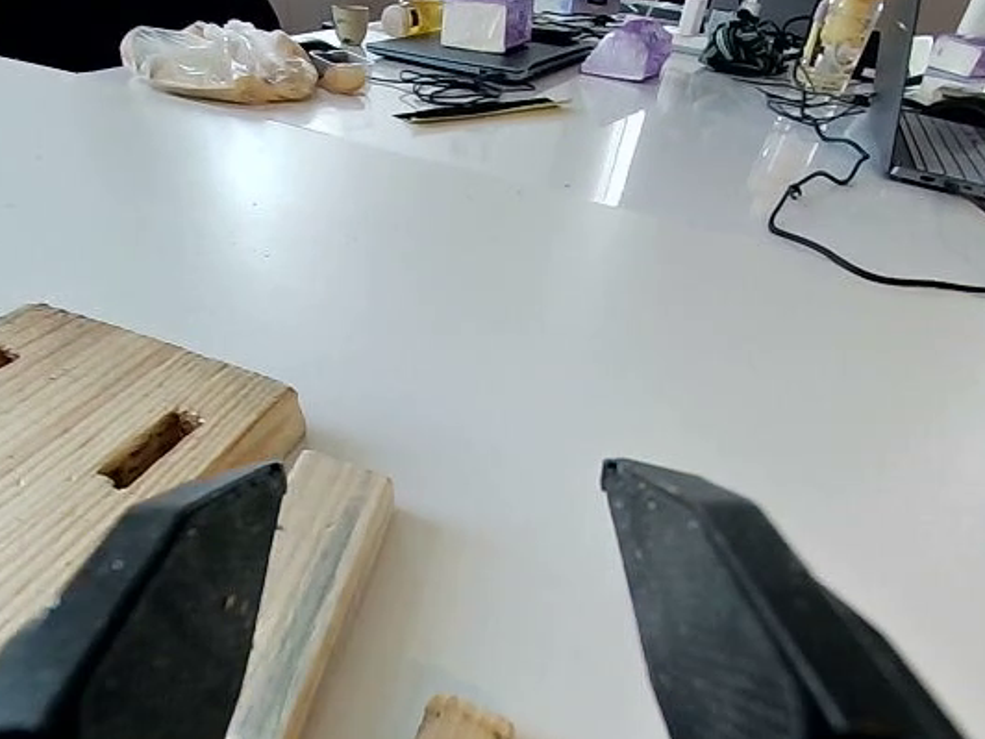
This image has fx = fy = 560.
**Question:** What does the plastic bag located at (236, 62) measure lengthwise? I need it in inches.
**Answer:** 7.5 inches

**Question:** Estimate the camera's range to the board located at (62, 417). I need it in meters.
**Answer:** 0.197 meters

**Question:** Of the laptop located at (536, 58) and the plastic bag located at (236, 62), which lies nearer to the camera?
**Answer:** The plastic bag

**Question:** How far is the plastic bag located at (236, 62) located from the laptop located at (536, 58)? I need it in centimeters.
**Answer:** 41.0 centimeters

